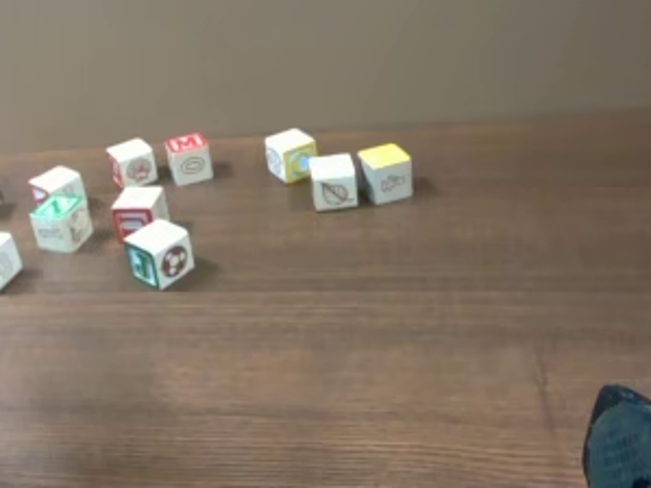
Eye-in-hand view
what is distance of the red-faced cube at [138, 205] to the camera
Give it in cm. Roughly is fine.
49
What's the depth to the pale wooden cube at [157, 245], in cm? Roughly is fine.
44
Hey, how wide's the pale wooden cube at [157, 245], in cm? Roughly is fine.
4
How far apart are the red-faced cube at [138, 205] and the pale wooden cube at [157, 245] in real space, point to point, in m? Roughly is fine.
0.05
